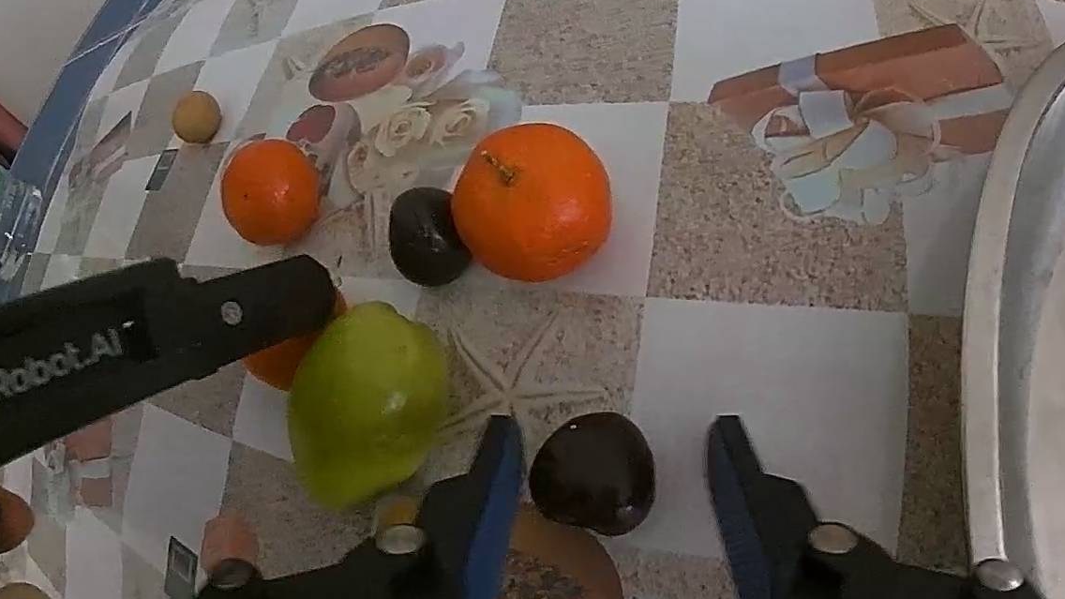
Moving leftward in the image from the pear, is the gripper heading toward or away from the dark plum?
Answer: away from
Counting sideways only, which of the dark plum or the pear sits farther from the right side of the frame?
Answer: the pear
